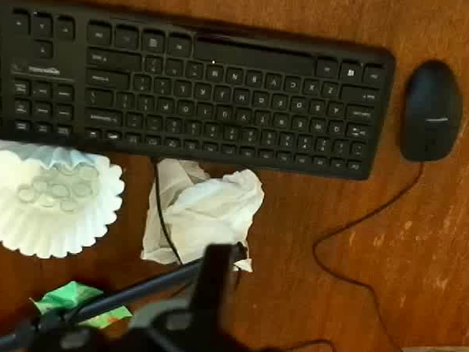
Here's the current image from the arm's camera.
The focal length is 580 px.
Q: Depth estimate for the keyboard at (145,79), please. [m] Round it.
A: About 0.54m
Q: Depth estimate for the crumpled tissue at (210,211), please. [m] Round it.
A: About 0.62m
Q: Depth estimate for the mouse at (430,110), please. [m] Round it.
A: About 0.59m
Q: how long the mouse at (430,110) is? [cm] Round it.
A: About 11cm
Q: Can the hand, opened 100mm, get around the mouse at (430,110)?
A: Yes
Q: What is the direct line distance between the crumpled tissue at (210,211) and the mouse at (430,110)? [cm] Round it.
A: About 25cm
